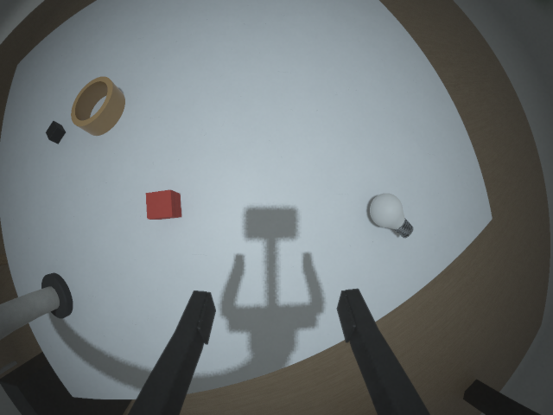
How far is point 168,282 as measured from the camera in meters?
0.282

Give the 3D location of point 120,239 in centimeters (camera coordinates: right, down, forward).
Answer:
(-24.4, 4.9, 27.6)

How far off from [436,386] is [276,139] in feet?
7.178

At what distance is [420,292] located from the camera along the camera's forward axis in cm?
100.2

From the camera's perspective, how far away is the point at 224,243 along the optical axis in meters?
0.297

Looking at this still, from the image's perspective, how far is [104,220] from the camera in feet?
0.897

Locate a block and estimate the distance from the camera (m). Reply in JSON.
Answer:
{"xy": [163, 205], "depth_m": 0.250}

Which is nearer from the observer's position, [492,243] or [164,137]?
[164,137]

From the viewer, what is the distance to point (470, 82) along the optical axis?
124.0 cm

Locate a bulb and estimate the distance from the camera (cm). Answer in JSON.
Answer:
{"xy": [390, 214], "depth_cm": 27.8}

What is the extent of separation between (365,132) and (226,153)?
0.232 meters

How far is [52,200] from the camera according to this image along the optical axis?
25.7cm

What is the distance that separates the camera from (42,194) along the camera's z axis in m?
0.253

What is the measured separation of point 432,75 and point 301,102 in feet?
1.310

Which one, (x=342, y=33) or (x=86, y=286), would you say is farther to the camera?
(x=342, y=33)

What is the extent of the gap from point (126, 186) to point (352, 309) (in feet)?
1.120

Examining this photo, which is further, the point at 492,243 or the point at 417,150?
the point at 492,243

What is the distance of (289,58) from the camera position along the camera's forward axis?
32.9 cm

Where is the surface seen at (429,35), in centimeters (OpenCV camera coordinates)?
(144.4, -163.2, 121.3)
